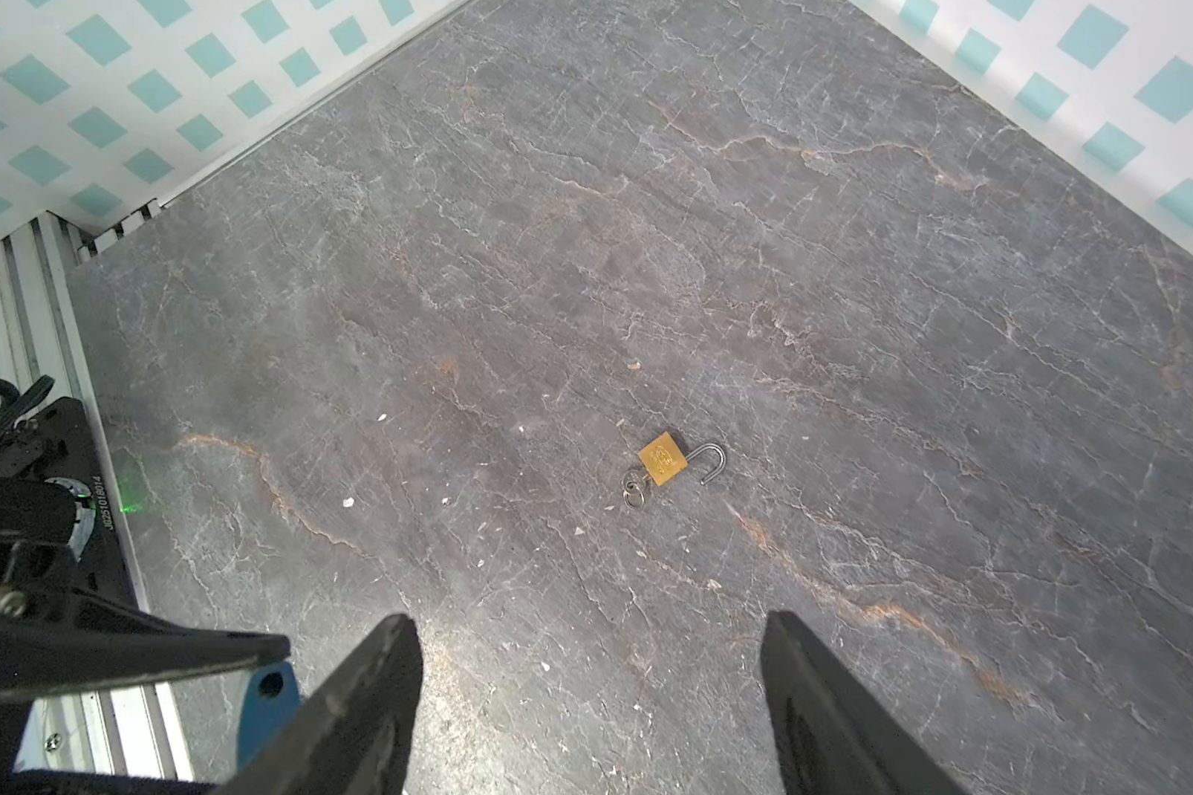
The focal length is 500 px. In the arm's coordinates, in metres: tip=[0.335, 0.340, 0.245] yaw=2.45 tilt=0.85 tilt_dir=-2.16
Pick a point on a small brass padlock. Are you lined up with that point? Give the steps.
Small brass padlock: pixel (662, 461)
Where the gripper would land if lowered straight down: (630, 599)
Offset right in the image: about 0.025 m
Offset up in the image: about 0.078 m
Image right, in the arm's axes = (cos(yaw), sin(yaw)) = (cos(2.45), sin(2.45)) = (-0.770, 0.638)
Image up, in the arm's axes = (-sin(yaw), cos(yaw)) = (-0.638, -0.770)
Move = offset right * image right + offset up * image up = 0.025 * (-0.770, 0.638) + 0.078 * (-0.638, -0.770) = (-0.069, -0.044) m
Goal = tip + move = (0.335, 0.340) + (-0.069, -0.044) = (0.266, 0.296) m
Distance to move = sqrt((-0.069)^2 + (-0.044)^2) = 0.082 m
Lined up (within 0.02 m)? 0.082 >= 0.02, so no
